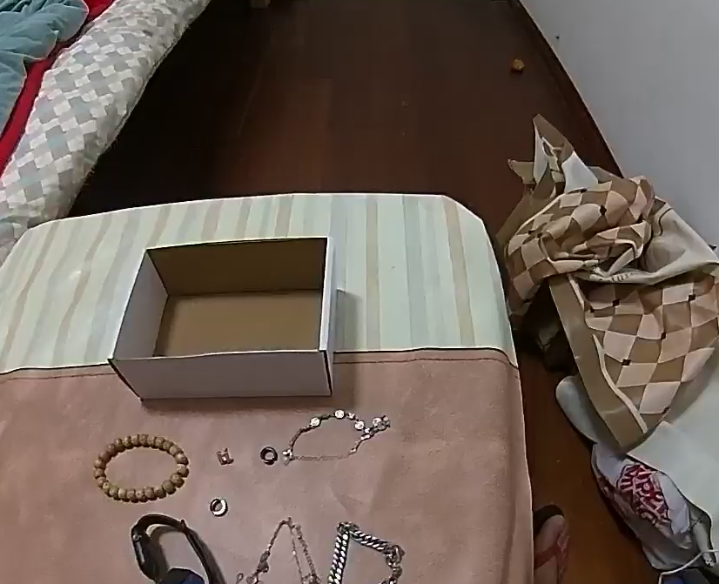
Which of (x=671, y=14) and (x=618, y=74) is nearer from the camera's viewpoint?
(x=671, y=14)

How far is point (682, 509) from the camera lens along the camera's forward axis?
60.1 centimetres

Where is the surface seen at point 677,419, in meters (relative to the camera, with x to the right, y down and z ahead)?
(0.489, 0.179, 0.706)

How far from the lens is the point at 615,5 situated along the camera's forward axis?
1179 mm

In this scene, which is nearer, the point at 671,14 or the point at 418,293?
the point at 418,293

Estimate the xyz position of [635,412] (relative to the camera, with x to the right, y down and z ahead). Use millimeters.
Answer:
(402, 163, 695)

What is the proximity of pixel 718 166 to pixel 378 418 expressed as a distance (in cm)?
82.7

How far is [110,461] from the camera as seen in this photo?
1.372 ft

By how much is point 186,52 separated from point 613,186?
1704mm

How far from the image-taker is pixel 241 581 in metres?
0.352

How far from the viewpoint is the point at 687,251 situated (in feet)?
2.471

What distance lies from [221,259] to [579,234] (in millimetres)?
575

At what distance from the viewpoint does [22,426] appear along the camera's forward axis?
0.442 meters

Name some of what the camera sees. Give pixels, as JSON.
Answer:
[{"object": "watch band", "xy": [178, 552]}]

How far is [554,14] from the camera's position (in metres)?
1.638

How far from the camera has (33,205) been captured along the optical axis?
65.8 centimetres

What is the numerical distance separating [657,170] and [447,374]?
908 mm

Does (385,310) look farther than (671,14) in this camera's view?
No
